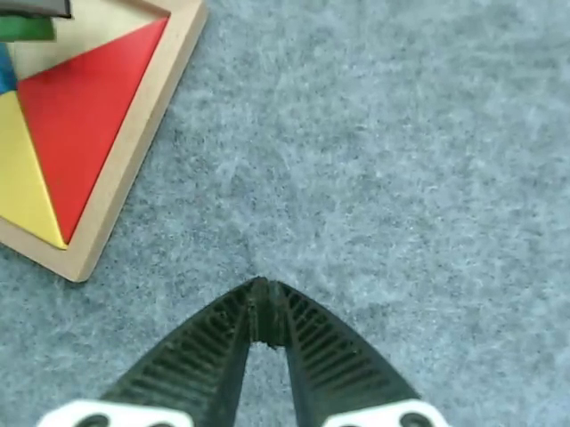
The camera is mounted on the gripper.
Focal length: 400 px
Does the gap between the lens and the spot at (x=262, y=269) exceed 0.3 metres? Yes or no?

No.

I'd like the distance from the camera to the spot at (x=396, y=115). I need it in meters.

0.149 metres.

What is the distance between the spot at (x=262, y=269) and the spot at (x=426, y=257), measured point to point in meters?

0.061 metres.

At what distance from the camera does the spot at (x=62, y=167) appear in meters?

0.158 metres.

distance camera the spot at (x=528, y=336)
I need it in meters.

0.141 metres.

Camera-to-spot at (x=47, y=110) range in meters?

0.159 metres.

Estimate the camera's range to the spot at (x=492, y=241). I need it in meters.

0.143 metres.

